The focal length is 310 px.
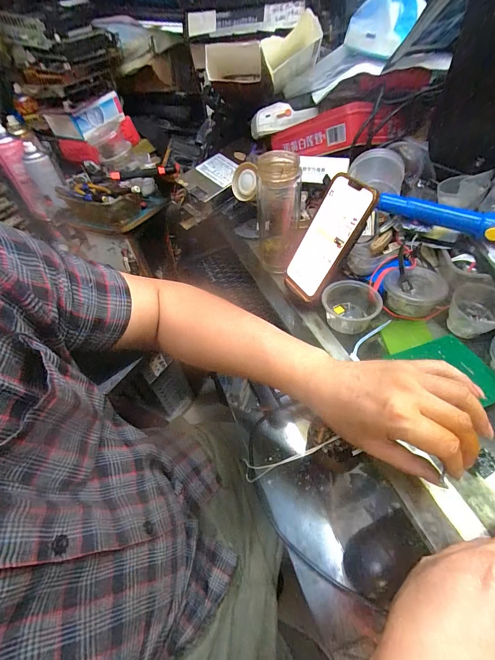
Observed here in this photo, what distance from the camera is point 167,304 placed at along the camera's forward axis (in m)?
0.362

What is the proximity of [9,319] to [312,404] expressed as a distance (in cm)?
26.5

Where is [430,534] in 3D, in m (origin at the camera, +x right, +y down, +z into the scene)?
(0.168, 0.188, 0.280)

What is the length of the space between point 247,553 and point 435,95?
775mm

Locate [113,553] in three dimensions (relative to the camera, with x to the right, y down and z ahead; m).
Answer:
(-0.124, 0.206, 0.282)

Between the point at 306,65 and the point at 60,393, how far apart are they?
2.208 feet

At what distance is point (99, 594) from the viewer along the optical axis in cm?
25.7

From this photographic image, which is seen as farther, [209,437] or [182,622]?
[209,437]

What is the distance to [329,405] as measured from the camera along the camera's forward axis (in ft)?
0.948

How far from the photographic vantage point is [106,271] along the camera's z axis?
32.8cm

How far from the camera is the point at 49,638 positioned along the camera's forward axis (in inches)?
8.64

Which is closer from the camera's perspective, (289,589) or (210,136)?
(289,589)

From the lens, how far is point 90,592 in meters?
0.253

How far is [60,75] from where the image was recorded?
2.010 feet

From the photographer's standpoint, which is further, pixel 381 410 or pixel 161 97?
pixel 161 97

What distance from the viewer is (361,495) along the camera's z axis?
0.409 metres

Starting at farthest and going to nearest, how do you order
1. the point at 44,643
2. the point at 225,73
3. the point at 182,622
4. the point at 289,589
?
the point at 225,73
the point at 289,589
the point at 182,622
the point at 44,643

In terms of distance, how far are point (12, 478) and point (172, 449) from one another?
29.5 cm

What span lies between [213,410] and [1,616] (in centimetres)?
109.4

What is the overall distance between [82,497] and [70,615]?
0.273 feet

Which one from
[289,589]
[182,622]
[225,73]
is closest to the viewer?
[182,622]

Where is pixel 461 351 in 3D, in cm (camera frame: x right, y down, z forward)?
(27.0, 2.8, 38.5)

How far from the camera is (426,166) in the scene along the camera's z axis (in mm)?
514
